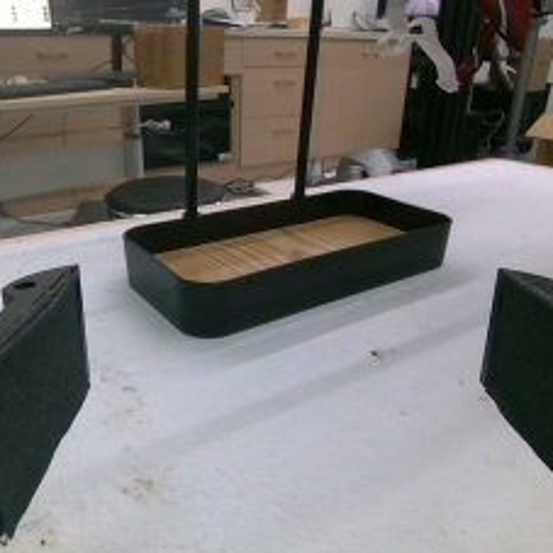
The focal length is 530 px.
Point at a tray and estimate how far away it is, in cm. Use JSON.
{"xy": [239, 288], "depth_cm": 25.8}
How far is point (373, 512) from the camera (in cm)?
16.7
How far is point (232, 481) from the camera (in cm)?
17.8
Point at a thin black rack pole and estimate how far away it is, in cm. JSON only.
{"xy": [310, 62], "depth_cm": 35.1}
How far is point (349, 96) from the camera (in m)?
3.22
